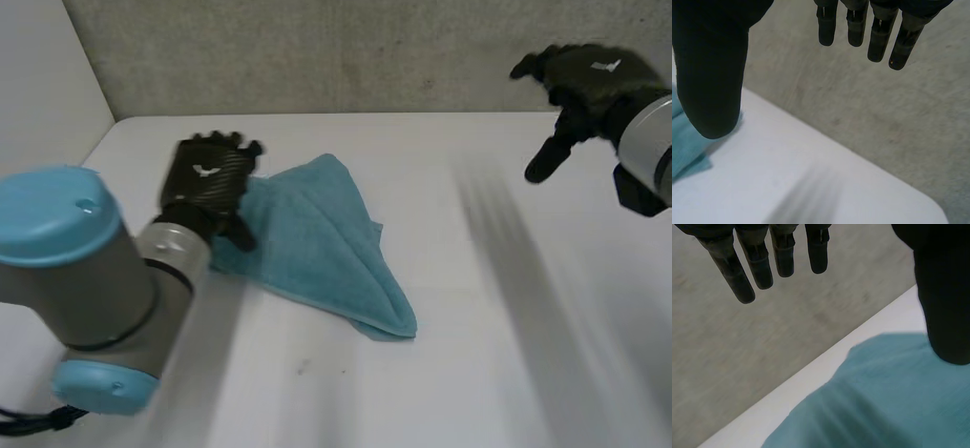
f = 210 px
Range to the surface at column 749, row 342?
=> 0.626 meters
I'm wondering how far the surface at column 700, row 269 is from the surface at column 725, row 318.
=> 0.149 meters
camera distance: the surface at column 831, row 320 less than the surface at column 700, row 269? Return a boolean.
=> false
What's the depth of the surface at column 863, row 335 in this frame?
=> 0.645 meters
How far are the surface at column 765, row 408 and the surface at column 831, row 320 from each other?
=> 0.347 meters
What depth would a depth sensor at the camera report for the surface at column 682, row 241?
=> 0.559 meters
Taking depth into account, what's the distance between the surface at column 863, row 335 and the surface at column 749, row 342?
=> 0.355 meters
